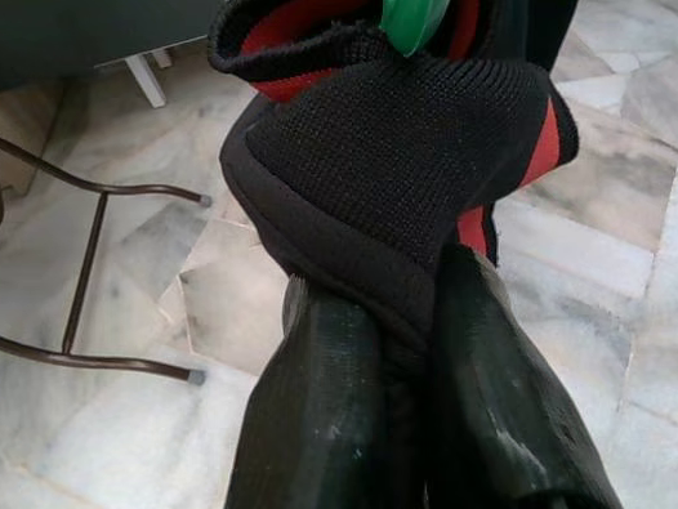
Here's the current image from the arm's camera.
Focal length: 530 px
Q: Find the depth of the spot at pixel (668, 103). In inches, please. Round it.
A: 45 inches
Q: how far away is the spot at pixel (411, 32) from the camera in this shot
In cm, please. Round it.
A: 7 centimeters
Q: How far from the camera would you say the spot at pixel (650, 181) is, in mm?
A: 1019 millimeters
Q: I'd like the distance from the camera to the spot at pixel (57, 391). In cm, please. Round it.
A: 99 centimeters
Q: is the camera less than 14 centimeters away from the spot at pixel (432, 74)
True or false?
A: True
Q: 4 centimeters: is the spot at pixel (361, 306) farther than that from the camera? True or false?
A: True
